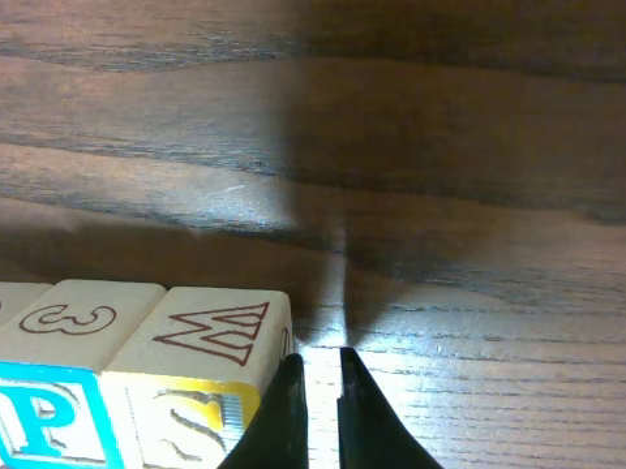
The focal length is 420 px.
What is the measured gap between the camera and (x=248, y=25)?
0.078m

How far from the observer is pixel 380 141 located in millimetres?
83

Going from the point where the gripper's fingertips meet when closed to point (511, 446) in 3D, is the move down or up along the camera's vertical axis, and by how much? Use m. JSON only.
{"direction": "down", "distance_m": 0.021}

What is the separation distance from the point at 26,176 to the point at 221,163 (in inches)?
1.86

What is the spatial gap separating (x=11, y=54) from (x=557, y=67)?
10.6cm

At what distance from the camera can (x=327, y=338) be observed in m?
0.104

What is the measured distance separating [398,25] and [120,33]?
5.3cm

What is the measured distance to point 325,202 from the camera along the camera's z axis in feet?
0.295

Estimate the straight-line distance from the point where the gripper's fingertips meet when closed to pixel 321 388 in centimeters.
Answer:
1.7

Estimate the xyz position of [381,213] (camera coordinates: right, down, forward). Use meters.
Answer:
(0.014, -0.005, 0.089)

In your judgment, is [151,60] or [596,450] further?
[596,450]

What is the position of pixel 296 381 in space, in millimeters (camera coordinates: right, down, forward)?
(-3, 28, 80)

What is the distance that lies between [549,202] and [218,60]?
71mm

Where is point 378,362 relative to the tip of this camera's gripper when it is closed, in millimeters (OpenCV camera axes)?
(18, -3, 10)

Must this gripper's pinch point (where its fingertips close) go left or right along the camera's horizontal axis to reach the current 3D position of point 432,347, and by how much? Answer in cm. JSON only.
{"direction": "right", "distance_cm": 3.0}

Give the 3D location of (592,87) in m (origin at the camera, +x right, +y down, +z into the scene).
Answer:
(0.050, -0.026, 0.075)

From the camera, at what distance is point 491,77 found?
0.251 ft

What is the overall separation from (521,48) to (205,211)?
69mm

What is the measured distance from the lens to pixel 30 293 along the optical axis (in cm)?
10.3

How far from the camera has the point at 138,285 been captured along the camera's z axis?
0.336ft

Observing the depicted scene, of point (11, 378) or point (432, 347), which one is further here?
point (432, 347)

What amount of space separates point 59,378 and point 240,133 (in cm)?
5.8

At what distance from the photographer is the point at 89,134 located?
90 millimetres

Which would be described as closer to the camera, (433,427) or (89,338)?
(89,338)

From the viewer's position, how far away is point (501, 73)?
2.99 inches
